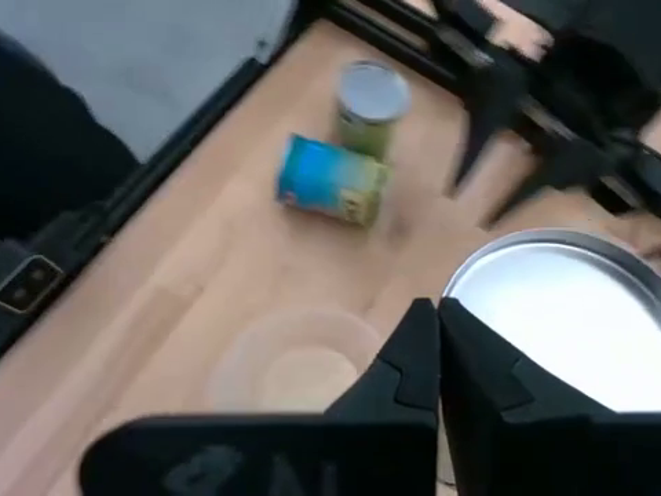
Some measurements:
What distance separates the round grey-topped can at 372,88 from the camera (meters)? 0.404 m.
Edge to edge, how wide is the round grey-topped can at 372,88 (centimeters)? 5.7 cm.
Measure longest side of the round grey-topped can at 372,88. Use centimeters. 8.2 cm.
